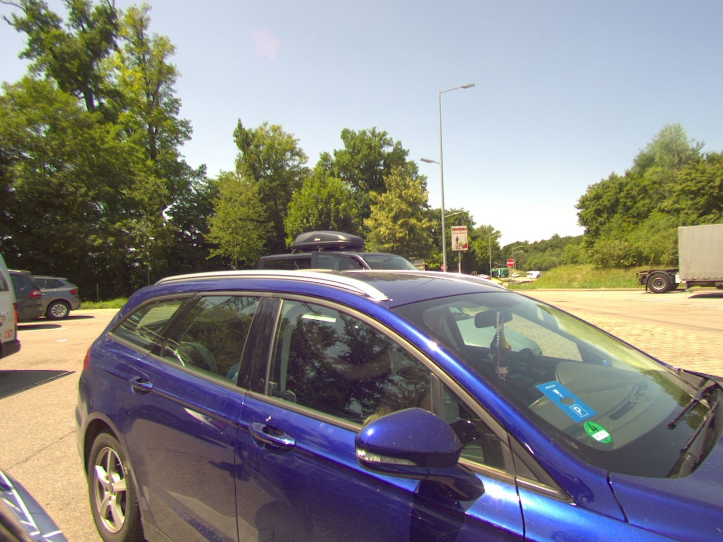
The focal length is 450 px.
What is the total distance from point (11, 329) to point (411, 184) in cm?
1981

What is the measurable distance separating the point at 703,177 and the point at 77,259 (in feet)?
148

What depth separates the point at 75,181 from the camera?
25.5 m

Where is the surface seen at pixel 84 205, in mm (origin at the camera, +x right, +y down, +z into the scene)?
(-16135, -3711, 26861)

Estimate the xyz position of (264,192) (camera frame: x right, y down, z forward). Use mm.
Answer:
(-9812, -7761, 46417)

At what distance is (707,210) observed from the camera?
34549mm

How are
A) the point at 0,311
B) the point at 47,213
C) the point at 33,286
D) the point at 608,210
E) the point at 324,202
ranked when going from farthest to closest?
the point at 608,210 > the point at 324,202 > the point at 47,213 > the point at 33,286 > the point at 0,311

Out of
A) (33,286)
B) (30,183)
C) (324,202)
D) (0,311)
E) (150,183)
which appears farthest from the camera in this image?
(324,202)

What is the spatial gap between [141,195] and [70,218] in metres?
6.45

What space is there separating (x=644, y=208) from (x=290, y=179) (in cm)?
3802

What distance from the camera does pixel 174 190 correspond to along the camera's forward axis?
36.2 meters

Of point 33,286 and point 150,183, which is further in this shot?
point 150,183

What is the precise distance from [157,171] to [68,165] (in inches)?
377

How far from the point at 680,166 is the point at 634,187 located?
13.8ft

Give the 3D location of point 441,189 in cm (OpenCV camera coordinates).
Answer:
(481, -474, 2704)

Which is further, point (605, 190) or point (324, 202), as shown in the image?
point (605, 190)

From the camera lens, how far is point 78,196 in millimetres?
25266

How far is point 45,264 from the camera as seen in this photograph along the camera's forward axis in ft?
91.1

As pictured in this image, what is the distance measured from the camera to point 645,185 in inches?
1859

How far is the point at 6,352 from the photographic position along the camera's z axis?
23.2 feet

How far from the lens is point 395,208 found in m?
23.8

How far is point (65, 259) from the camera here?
2762cm
